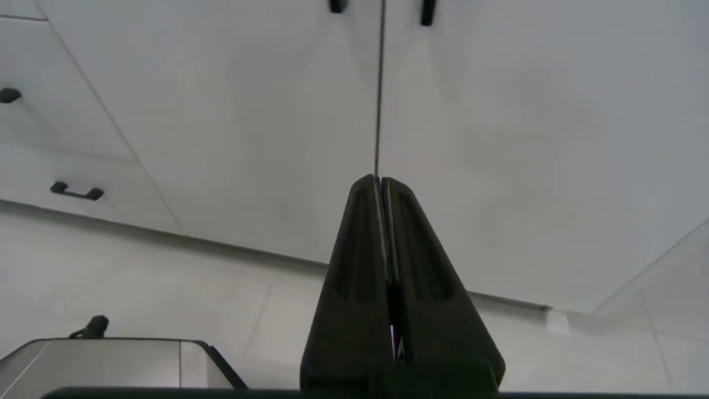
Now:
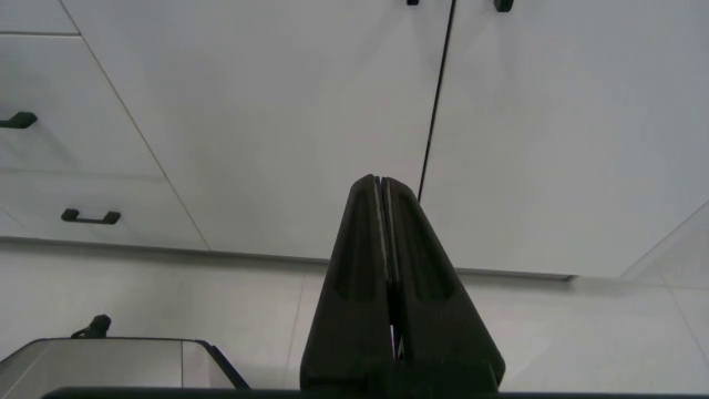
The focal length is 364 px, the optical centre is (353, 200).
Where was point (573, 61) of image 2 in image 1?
[512, 79]
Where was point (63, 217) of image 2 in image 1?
[53, 189]
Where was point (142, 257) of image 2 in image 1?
[130, 235]
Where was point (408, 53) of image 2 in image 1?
[344, 59]
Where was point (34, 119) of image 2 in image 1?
[18, 95]
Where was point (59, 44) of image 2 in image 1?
[30, 28]
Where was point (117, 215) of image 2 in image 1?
[100, 192]
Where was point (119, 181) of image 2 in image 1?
[97, 160]
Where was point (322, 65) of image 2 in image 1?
[265, 65]
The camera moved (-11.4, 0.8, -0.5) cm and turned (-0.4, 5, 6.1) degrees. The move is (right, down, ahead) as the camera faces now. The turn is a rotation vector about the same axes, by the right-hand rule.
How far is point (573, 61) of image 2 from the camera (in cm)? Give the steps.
Match in image 1: (512, 79)
Lens distortion: small
Corrected for the turn = (512, 79) rotated by (0.4, -5, -6.1) degrees = (463, 66)
Parallax in x = 463 - 573 = -110 px
Pixels from centre = 463 - 353 = 110 px
Depth = (focal length × move right - pixels from centre × move ahead) / parallax = (364 × (-11.4) - 110 × (-0.5)) / (-110) = (-4149.6 - (-55)) / (-110) = -4094.6 / (-110) = 37.2 cm
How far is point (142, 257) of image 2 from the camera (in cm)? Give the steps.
Match in image 1: (130, 235)
Lens distortion: small
Corrected for the turn = (130, 235) rotated by (0.4, -5, -6.1) degrees = (89, 261)
Parallax in x = 89 - 142 = -53 px
Pixels from centre = 89 - 353 = -264 px
Depth = (focal length × move right - pixels from centre × move ahead) / parallax = (364 × (-11.4) - (-264) × (-0.5)) / (-53) = (-4149.6 - 132) / (-53) = -4281.6 / (-53) = 80.8 cm
